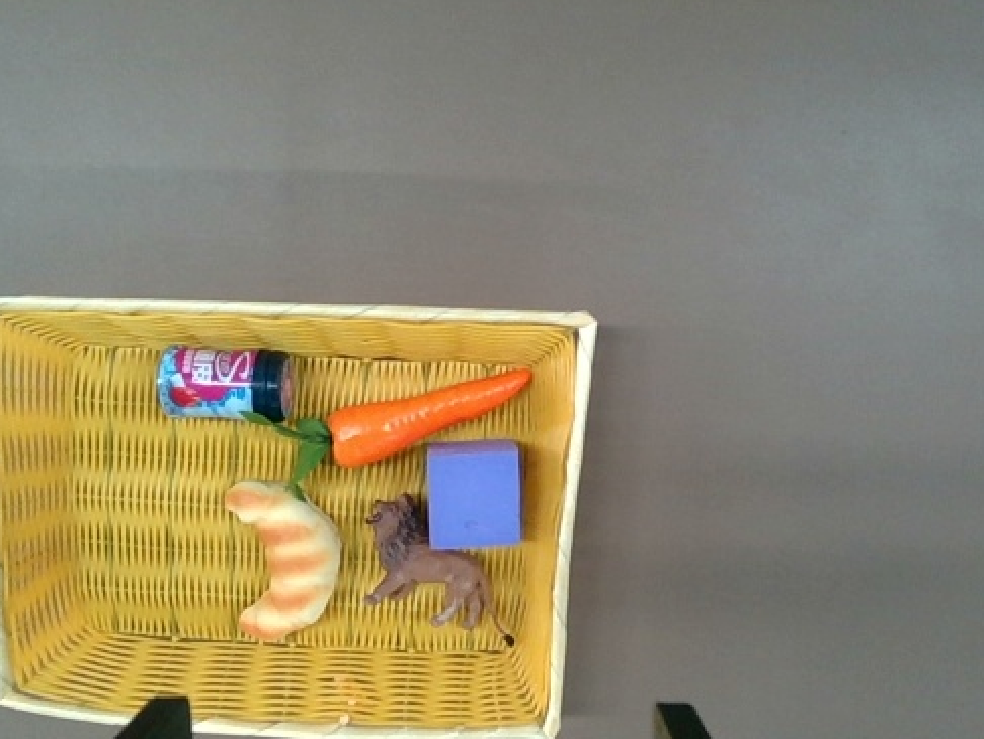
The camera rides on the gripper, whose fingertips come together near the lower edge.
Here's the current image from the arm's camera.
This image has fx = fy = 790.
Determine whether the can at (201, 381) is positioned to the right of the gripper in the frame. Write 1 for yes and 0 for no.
0

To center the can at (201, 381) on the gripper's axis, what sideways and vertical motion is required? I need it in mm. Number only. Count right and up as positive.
-167, 54

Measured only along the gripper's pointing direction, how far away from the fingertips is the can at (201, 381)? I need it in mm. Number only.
350

